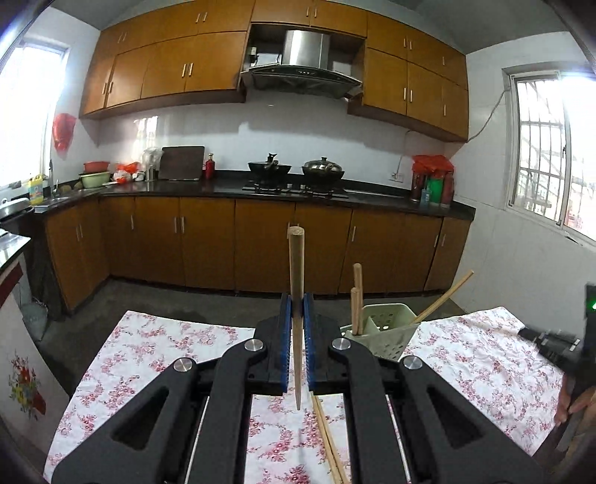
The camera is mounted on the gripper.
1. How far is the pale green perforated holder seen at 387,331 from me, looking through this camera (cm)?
Around 30.2 cm
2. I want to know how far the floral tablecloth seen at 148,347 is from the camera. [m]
Around 0.355 m
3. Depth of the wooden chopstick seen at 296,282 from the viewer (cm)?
Around 11.0 cm
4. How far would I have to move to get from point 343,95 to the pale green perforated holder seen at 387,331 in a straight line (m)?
Around 1.905 m
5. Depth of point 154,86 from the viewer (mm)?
Around 1204 mm
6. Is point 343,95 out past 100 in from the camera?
No
